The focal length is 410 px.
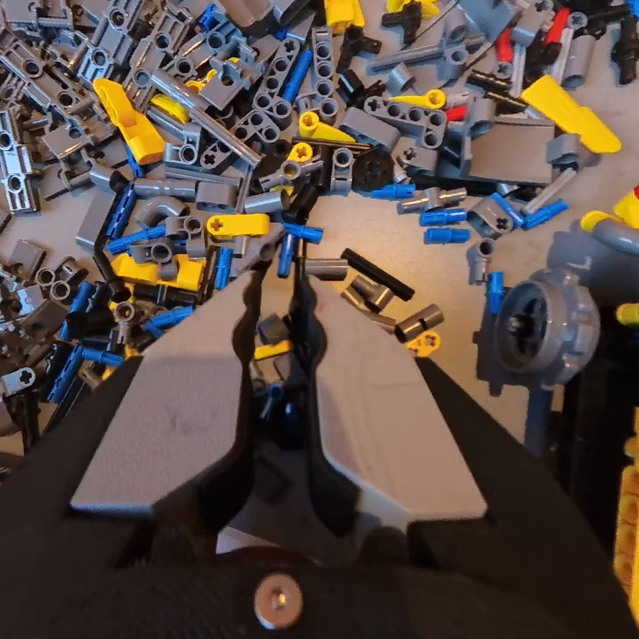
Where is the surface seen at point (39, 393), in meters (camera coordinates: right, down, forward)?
(-0.109, 0.028, 0.148)

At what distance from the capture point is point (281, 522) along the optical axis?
15.2 centimetres

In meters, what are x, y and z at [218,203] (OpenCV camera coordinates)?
(-0.040, -0.045, 0.152)

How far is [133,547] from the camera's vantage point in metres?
0.058

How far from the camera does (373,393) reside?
3.41 inches

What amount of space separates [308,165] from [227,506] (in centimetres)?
11.9

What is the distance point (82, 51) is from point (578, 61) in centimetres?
19.2

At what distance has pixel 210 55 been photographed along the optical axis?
15.6cm

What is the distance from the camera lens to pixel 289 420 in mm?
149

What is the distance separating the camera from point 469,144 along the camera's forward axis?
0.142m

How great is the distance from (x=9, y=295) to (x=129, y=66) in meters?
0.102

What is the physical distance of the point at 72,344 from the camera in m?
0.151

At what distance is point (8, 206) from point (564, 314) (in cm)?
20.1

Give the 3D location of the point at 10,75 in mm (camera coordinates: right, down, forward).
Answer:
(-124, -98, 151)

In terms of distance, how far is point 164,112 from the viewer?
0.511 ft

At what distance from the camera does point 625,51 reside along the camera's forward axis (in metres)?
0.166
